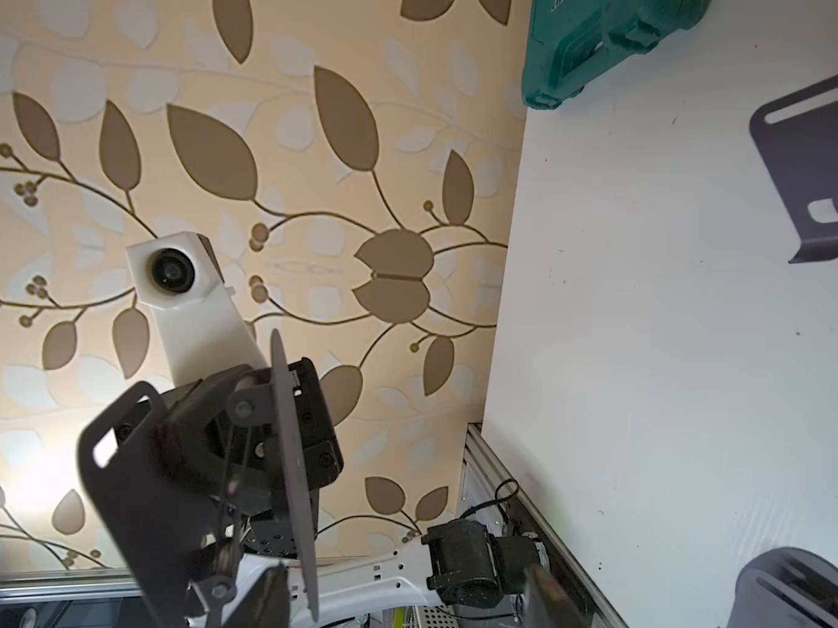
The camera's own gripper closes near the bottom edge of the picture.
To line up with the grey round-based metal phone stand at x=806, y=627, the gripper must shift right.
Moving straight along its axis, the tool tip reaches the level of the grey round-based metal phone stand at x=806, y=627 after nine centimetres.
